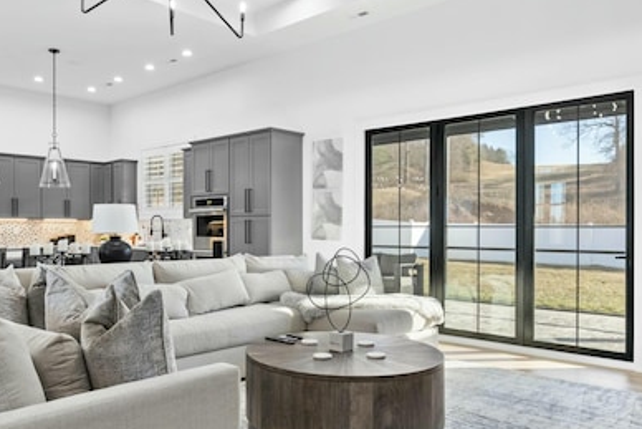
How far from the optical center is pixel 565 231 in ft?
16.9

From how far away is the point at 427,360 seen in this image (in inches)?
113

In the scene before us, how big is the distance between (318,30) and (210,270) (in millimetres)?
3184

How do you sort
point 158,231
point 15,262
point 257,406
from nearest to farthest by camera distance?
point 257,406, point 15,262, point 158,231

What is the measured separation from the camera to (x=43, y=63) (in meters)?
7.20

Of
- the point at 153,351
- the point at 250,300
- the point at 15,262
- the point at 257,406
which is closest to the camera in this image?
the point at 153,351

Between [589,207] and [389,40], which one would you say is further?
[389,40]

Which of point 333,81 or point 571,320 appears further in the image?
point 333,81

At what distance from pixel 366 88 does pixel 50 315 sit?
4852 millimetres

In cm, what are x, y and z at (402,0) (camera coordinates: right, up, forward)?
(77, 207, 563)

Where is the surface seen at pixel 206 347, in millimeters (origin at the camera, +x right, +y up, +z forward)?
(-801, -920, 3748)

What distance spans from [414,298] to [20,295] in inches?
126

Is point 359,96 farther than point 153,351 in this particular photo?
Yes

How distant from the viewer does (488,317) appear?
5.53m

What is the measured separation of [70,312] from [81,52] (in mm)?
5663

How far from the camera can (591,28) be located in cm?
497

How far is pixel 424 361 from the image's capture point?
2826 mm

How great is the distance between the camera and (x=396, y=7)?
5801 mm

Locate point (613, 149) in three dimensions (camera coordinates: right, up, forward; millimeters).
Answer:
(2408, 527, 4959)

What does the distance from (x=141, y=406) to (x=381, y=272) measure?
4.15 metres

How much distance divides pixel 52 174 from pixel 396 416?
5.16m

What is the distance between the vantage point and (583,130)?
5089mm

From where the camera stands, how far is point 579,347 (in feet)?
16.5
